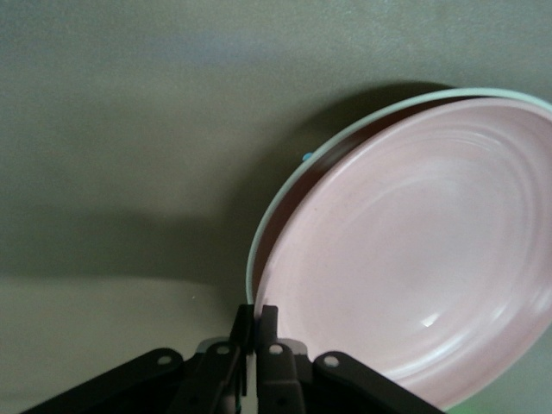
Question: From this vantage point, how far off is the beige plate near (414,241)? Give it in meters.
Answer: 0.163 meters

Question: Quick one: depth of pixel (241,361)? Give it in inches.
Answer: 4.7 inches

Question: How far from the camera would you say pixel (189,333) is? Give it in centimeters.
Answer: 21.9 centimeters

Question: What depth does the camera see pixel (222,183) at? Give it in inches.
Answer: 6.7 inches

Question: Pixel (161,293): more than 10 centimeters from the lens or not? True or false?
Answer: true

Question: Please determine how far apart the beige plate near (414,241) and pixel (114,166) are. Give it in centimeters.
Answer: 14.9 centimeters

